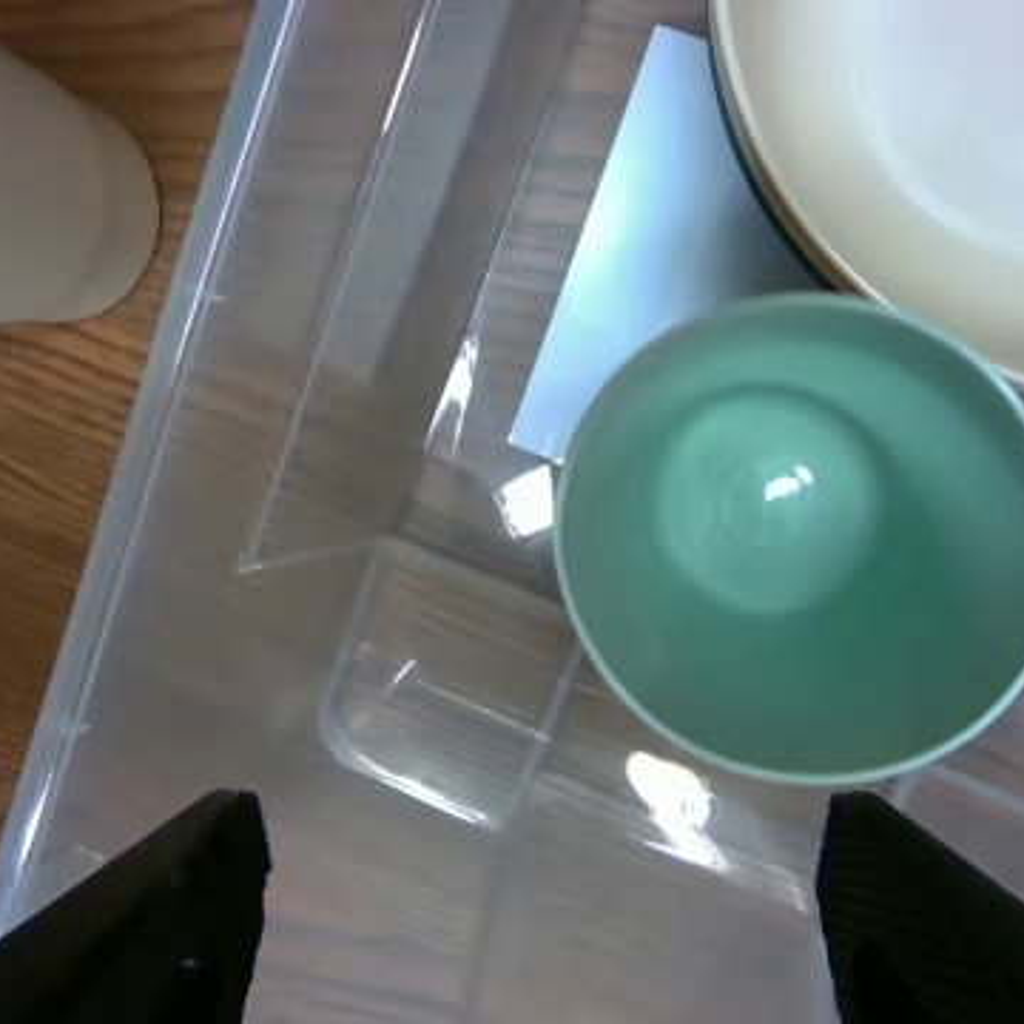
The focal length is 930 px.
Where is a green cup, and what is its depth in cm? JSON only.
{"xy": [809, 527], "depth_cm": 19.0}
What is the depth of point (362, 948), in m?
0.310
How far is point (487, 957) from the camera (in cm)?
30.3
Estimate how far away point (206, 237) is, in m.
0.148
